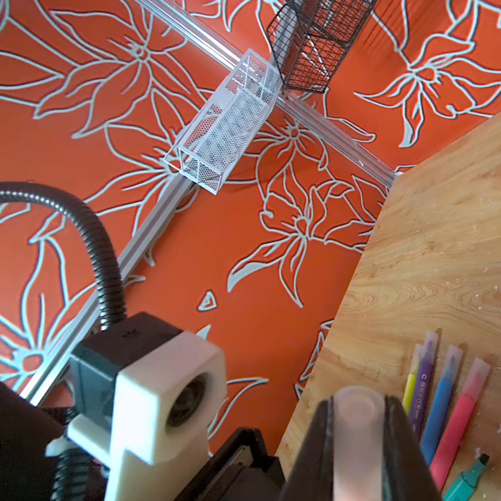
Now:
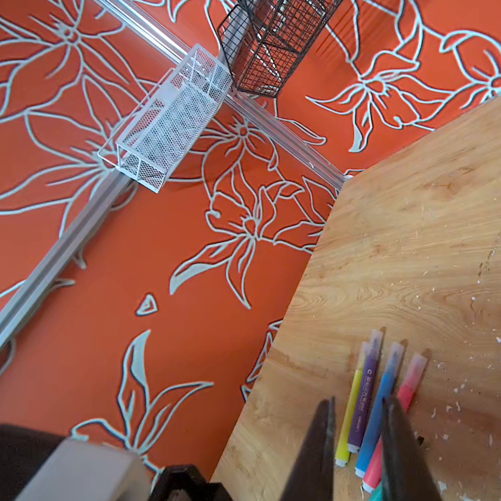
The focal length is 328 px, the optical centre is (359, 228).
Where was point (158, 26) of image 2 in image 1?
[214, 36]
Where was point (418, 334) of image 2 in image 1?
[479, 338]
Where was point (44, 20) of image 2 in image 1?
[120, 42]
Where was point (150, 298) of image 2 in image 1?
[210, 295]
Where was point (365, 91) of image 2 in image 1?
[415, 80]
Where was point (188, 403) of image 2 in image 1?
[245, 398]
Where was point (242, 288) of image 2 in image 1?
[294, 287]
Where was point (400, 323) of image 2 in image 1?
[458, 324]
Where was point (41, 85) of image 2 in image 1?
[118, 100]
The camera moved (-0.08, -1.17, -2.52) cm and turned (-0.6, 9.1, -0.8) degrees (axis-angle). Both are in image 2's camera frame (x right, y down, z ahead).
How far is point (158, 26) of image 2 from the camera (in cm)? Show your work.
In image 1: (214, 36)
Lens distortion: small, but non-square pixels can throw off triangulation
Depth by eye: about 72.3 cm
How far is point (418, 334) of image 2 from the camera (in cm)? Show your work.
In image 1: (479, 338)
Lens distortion: small, but non-square pixels can throw off triangulation
Depth by eye: about 39.2 cm
